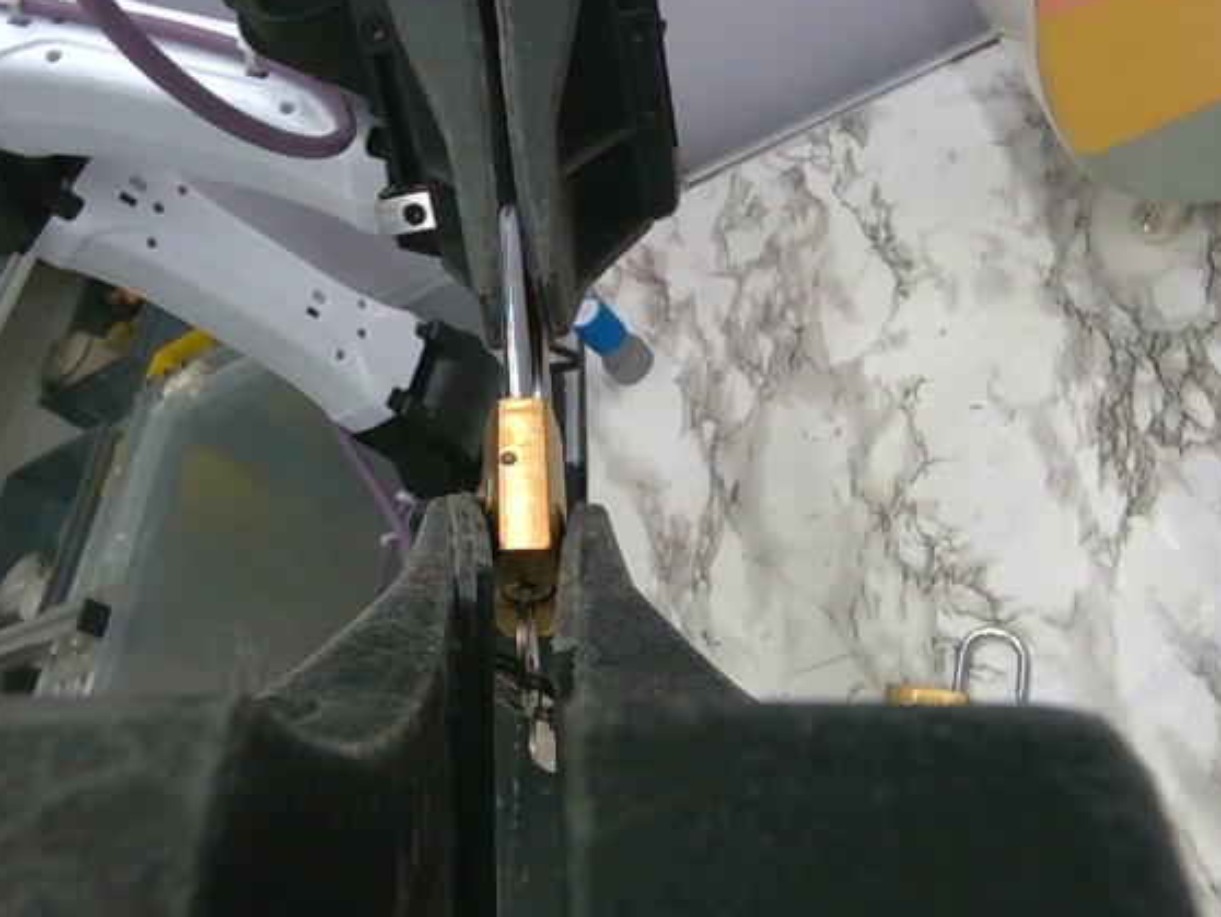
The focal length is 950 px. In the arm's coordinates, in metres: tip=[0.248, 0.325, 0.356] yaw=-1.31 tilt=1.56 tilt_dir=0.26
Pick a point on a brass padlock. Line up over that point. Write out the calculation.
Brass padlock: pixel (521, 491)
Where the gripper would land: (999, 913)
Error right in the picture ≈ 0.006 m, after correcting for the viewing angle (in raw pixels, the point is left of the landing spot)
Error up in the picture ≈ -0.005 m, after correcting for the viewing angle (in raw pixels, the point is above the landing spot)
Picture right, in the arm's axes = (cos(yaw), sin(yaw)) = (cos(-1.31), sin(-1.31)) = (0.258, -0.966)
Picture up, in the arm's axes = (-sin(yaw), cos(yaw)) = (0.966, 0.258)
Move = error right × picture right + error up × picture up = 0.006 × (0.258, -0.966) + (-0.005) × (0.966, 0.258) = (-0.003, -0.007) m
Goal = tip + move = (0.248, 0.325) + (-0.003, -0.007) = (0.245, 0.318) m
Distance to move = √((-0.003)² + (-0.007)²) = 0.008 m
Lined up to begin with (within 0.02 m)? 0.008 < 0.02, so yes
